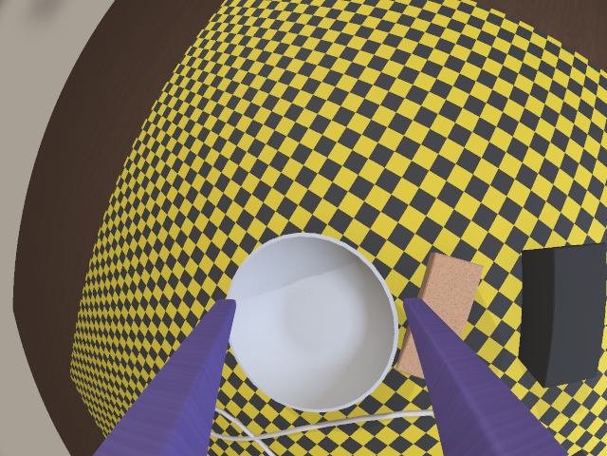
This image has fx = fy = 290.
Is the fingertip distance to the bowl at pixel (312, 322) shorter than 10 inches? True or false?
true
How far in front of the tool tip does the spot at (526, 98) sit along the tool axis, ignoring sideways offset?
approx. 5.4 inches
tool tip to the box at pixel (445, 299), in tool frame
right by 2.8 inches / down by 1.1 inches / forward by 1.3 inches
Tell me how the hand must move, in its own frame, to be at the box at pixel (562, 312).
right by 5.9 inches / down by 1.2 inches / forward by 0.3 inches
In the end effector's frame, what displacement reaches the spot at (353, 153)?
right by 1.5 inches / up by 1.0 inches / forward by 6.9 inches
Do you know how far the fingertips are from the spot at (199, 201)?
approx. 10.2 inches
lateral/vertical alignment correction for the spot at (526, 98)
right by 7.7 inches / up by 3.8 inches
